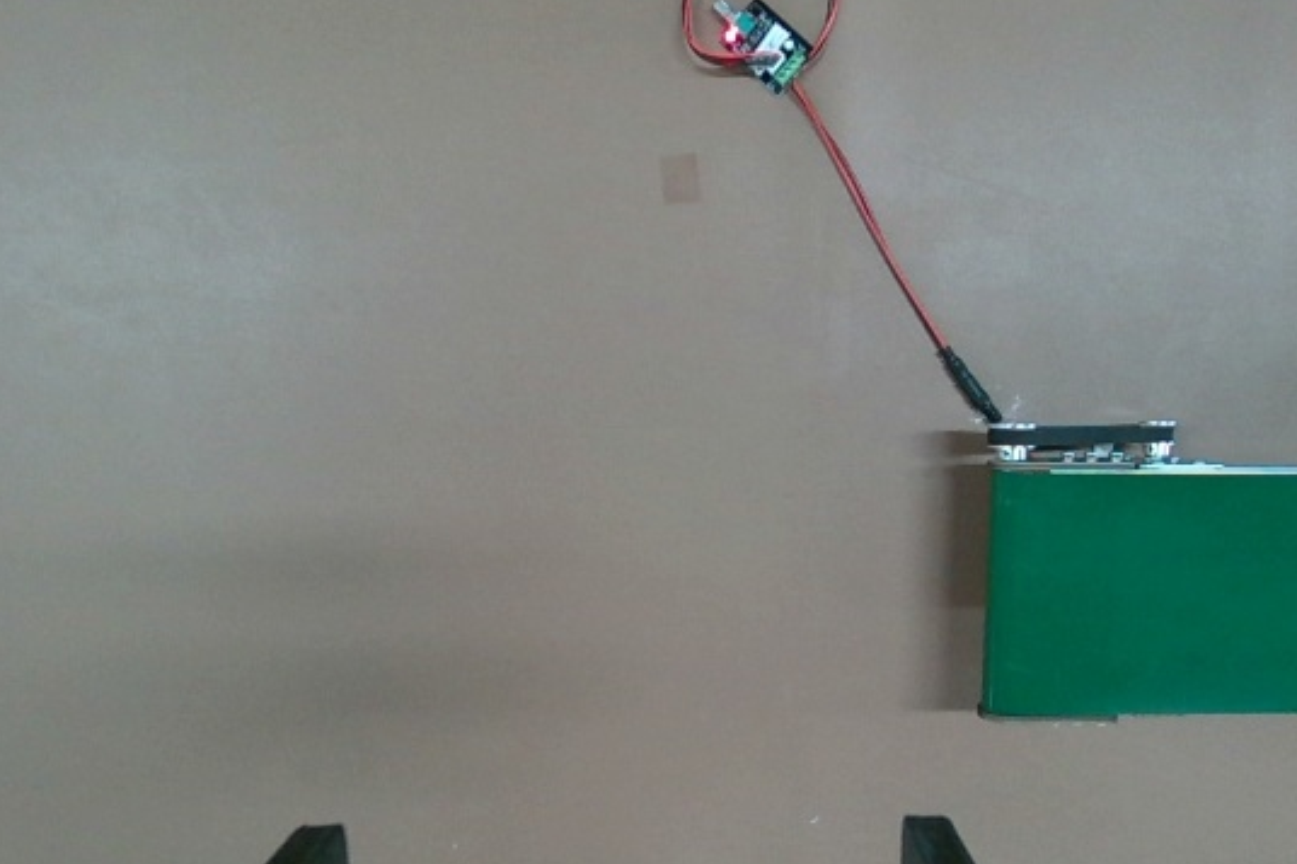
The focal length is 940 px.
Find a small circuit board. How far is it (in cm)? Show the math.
Pixel: (756, 30)
Edge pixels: (720, 1), (797, 74)
Apparent size = √((797 − 720)² + (74 − 1)²) = 106 px
Physical size ≈ 6.6 cm
Depth = focal length × physical size / apparent size = 940 × 6.6 / 106 = 58.5 cm
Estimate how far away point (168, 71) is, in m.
0.58
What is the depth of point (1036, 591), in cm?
55.6
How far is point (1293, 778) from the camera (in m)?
0.64
